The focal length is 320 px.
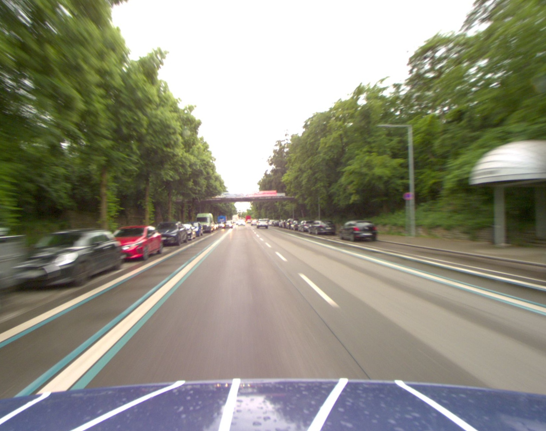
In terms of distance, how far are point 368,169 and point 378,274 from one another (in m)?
19.9

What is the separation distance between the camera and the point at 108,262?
922cm

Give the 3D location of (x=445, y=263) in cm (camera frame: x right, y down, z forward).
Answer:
(624, 179, 1252)

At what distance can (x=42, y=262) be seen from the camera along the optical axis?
682 cm

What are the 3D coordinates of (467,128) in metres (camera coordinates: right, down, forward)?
(14.11, -6.40, 25.36)

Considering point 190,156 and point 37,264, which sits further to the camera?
point 190,156

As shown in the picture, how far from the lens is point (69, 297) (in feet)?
22.4

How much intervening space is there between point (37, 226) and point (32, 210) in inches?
62.2

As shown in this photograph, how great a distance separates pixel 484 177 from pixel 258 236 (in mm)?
19172

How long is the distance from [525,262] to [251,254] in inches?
401

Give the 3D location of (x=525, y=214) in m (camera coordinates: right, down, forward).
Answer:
(12.38, -0.04, 17.39)

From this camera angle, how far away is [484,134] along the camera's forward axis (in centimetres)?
2212

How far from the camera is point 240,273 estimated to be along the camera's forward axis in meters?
9.61

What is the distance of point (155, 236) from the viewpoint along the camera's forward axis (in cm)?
1419

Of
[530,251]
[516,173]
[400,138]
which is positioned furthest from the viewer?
[400,138]

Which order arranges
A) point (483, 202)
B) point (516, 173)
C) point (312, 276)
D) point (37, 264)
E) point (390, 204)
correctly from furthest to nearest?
point (390, 204), point (483, 202), point (516, 173), point (312, 276), point (37, 264)

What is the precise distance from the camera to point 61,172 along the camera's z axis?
64.6 feet

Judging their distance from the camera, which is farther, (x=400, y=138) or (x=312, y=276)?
(x=400, y=138)

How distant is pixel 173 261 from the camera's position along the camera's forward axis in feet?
42.3

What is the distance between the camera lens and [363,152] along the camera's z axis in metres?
30.9

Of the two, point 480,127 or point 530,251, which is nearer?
point 530,251

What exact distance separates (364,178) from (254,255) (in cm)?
2056

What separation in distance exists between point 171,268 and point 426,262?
9.56 meters
